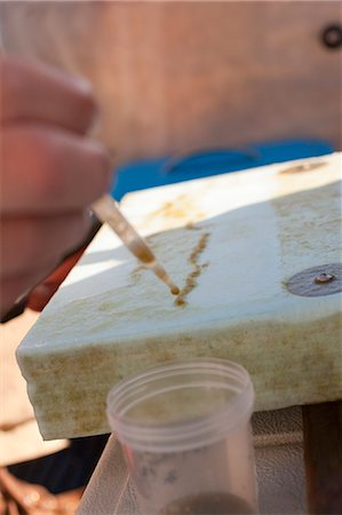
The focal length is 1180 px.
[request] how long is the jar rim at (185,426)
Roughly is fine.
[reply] 6 cm
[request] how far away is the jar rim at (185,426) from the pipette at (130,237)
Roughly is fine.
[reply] 10 cm
